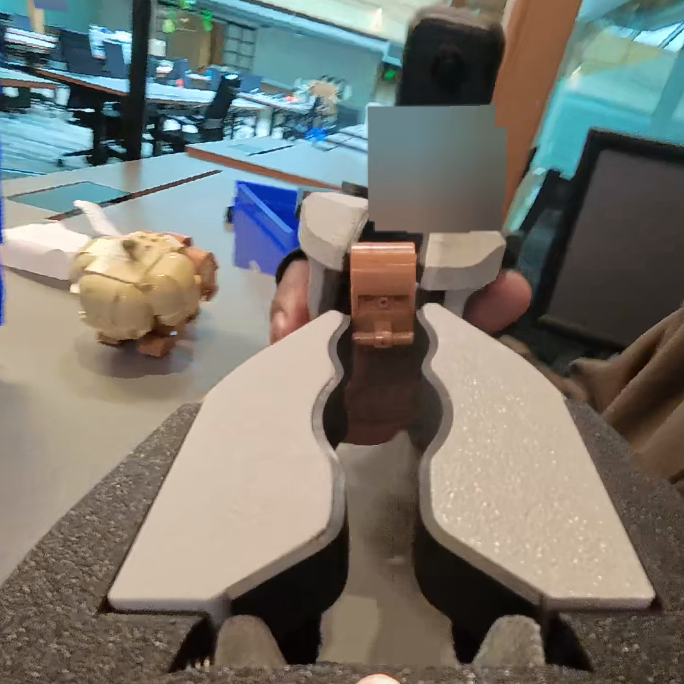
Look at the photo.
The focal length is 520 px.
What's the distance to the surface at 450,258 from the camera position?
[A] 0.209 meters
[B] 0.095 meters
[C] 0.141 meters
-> [C]
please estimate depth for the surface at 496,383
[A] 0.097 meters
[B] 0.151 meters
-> [A]
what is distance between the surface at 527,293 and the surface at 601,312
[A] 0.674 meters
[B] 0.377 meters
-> [A]
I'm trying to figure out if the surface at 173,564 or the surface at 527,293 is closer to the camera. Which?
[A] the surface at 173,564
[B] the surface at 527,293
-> [A]
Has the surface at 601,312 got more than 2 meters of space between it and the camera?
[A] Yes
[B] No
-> [B]
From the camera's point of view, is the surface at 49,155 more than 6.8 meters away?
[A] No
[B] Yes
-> [A]
